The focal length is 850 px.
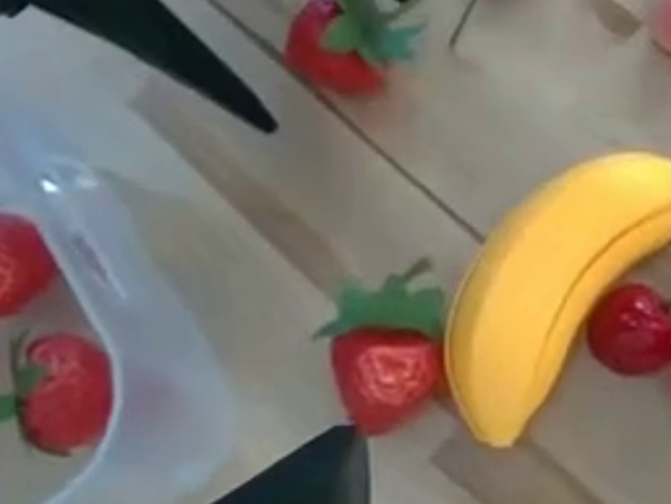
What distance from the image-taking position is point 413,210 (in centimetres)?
26.8

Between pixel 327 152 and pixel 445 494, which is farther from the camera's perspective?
pixel 327 152

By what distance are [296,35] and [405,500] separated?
143 millimetres

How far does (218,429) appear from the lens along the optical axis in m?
0.268

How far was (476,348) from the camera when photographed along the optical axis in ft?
0.727

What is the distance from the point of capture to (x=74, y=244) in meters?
0.300

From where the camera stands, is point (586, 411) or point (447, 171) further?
point (447, 171)

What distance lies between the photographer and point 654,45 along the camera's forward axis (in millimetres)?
259

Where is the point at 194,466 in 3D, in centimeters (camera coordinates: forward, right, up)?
(26.8, -4.1, -6.5)

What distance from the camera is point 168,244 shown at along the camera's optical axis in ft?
0.952

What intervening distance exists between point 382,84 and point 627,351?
0.392ft

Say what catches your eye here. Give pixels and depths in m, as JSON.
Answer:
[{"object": "banana", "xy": [565, 288], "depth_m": 0.218}]

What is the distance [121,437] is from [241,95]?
0.370ft

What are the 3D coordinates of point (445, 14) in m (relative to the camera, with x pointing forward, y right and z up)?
(0.283, 0.036, 0.077)

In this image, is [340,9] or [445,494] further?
[340,9]

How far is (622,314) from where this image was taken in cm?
22.0

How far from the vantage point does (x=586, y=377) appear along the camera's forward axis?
238mm
